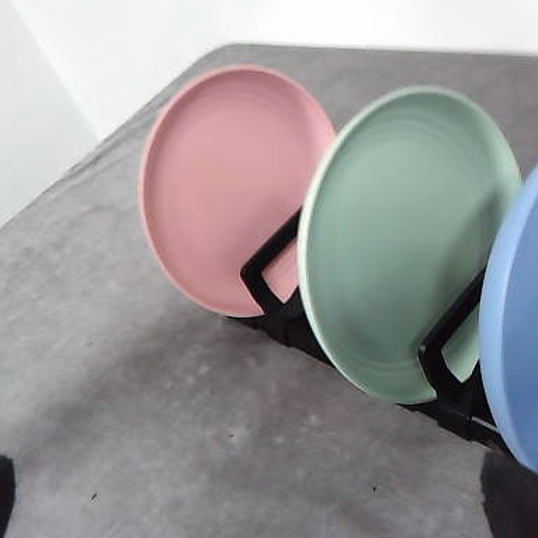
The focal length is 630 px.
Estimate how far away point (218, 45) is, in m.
1.070
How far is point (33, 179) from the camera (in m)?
1.625
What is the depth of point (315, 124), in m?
0.542
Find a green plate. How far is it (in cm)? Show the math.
Pixel: (415, 184)
Edge pixels: (341, 369), (452, 93)
Apparent size = √((452 - 341)² + (369 - 93)²) = 297 px
Physical size ≈ 18.6 cm
Distance from the camera = focal length · physical size / apparent size = 630 · 18.6 / 297 = 39.5 cm
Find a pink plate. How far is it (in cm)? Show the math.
Pixel: (238, 145)
Edge pixels: (179, 287), (269, 71)
Apparent size = √((269 - 179)² + (287 - 71)²) = 234 px
Physical size ≈ 18.8 cm
Distance from the camera = focal length · physical size / apparent size = 630 · 18.8 / 234 = 50.6 cm
